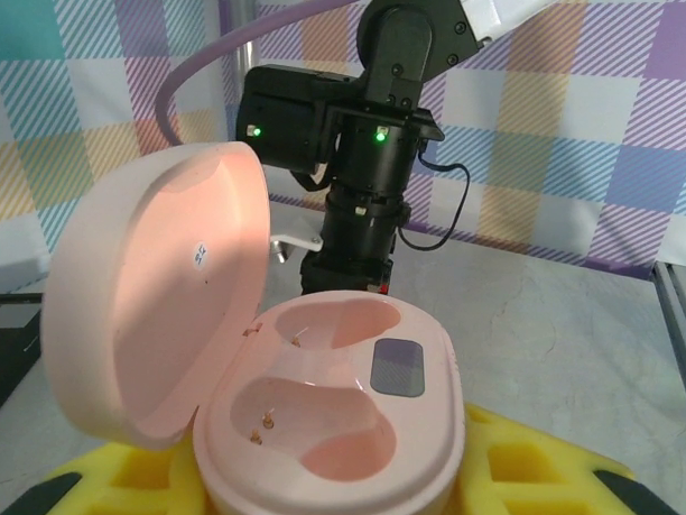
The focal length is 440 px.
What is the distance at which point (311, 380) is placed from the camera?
0.068m

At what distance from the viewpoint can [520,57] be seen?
0.650 metres

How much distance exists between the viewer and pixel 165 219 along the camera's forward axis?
2.68 inches

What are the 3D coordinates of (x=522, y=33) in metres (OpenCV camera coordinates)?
(0.259, -0.323, 0.637)

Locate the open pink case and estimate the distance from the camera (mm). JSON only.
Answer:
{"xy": [337, 438], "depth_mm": 63}

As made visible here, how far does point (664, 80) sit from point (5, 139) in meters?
0.832

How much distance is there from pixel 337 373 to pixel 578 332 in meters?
0.504

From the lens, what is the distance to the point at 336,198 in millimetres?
321

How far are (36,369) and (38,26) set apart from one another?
403 mm

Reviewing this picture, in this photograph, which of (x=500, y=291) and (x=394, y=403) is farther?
(x=500, y=291)

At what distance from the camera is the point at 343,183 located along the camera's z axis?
1.030 ft

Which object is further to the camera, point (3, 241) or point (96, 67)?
point (96, 67)

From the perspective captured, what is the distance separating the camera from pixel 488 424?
2.84 inches

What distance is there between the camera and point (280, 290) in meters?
0.549

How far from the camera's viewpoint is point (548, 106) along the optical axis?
0.658 m

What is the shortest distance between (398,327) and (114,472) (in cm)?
5.1

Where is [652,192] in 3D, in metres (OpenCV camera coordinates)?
(0.447, -0.094, 0.641)

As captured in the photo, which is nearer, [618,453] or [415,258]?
[618,453]
